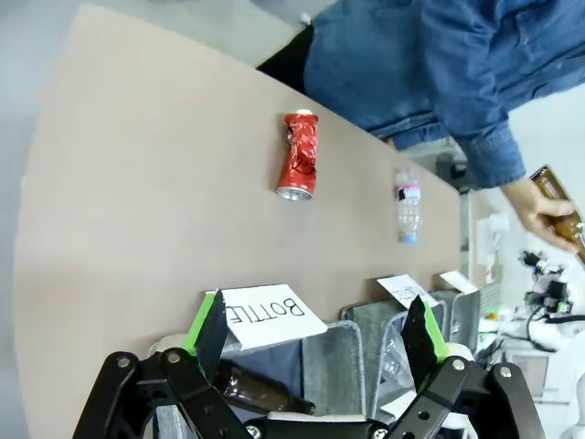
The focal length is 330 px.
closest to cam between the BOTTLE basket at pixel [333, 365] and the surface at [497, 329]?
BOTTLE basket at pixel [333, 365]

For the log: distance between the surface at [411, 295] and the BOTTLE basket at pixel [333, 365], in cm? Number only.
23.3

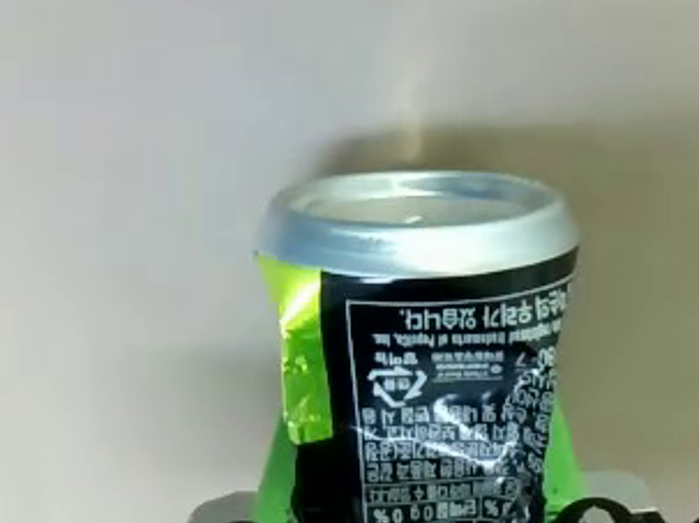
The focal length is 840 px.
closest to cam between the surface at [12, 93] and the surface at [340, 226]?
surface at [340, 226]

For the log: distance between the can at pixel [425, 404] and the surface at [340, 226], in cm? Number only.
2.6

